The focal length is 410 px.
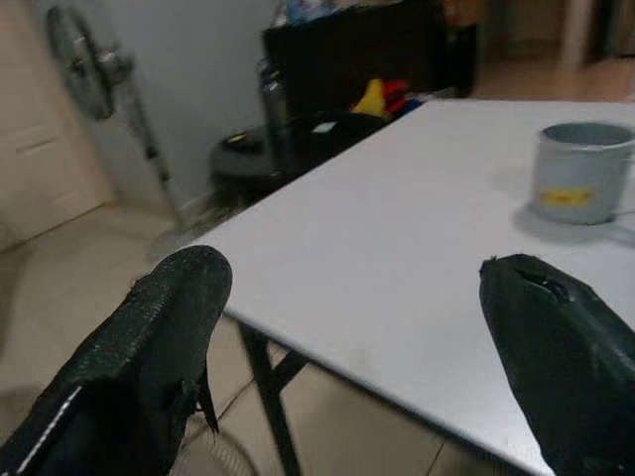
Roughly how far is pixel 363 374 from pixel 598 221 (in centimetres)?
27.5

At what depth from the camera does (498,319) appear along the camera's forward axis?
9.1 centimetres

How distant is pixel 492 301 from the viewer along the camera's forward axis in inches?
3.70

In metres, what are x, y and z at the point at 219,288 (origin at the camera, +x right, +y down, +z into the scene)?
(-0.024, 0.012, 0.097)

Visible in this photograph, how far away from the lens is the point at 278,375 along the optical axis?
52.8 centimetres

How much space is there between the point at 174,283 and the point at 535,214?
419mm

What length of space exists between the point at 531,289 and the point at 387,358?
0.215 metres

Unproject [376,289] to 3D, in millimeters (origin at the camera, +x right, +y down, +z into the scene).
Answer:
(47, 44, 350)

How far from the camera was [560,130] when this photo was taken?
408 millimetres

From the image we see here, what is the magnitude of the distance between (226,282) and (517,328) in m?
0.067

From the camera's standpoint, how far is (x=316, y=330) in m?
0.316

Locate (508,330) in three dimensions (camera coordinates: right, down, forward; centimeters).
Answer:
(4.0, 2.0, 8.7)

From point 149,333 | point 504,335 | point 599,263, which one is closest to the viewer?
point 149,333

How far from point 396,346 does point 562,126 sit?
0.958 ft

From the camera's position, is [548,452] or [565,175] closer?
[548,452]

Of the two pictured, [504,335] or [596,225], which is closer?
[504,335]

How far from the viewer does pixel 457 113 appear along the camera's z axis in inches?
31.36

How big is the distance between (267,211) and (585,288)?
0.459 metres

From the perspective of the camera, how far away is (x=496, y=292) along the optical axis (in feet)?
0.302

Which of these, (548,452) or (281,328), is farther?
(281,328)

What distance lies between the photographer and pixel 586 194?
36.7 cm

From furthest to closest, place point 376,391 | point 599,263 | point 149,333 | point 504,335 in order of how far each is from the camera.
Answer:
point 599,263
point 376,391
point 504,335
point 149,333

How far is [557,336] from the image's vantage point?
71 millimetres
